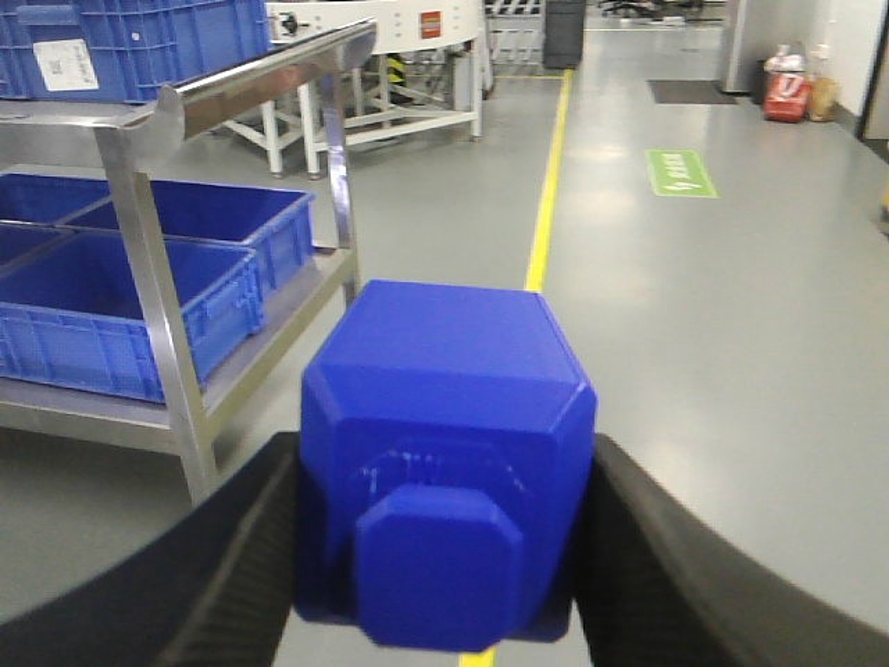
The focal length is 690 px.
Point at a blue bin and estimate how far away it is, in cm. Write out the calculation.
Pixel: (449, 399)
Opposite edges: (302, 459), (586, 477)
Span in pixels = √((586 − 302)² + (477 − 459)²) = 285 px
Actual span ≈ 4.4 cm
Depth = focal length × actual span ÷ span in pixels = 690 × 4.4 ÷ 285 = 10.7 cm
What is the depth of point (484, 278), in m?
2.477
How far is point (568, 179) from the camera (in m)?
3.387
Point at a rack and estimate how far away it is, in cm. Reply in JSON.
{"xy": [125, 139], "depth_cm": 90.7}
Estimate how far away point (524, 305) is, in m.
0.147
